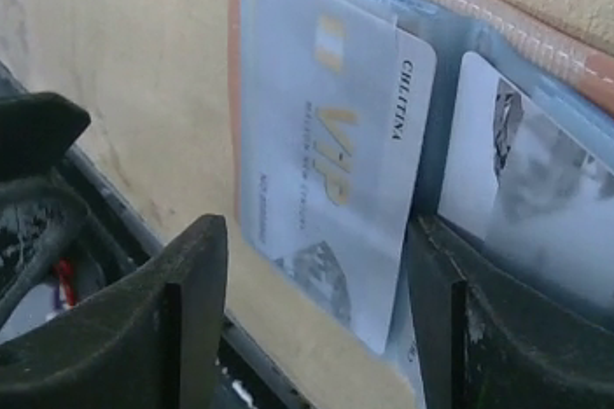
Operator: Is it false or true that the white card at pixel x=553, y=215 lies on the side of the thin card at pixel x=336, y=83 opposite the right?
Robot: False.
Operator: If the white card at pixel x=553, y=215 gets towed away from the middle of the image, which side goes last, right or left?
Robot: Left.
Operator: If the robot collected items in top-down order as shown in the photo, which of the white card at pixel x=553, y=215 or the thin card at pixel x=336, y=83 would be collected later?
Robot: The white card.
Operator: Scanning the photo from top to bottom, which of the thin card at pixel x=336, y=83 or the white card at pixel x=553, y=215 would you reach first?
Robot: The thin card.
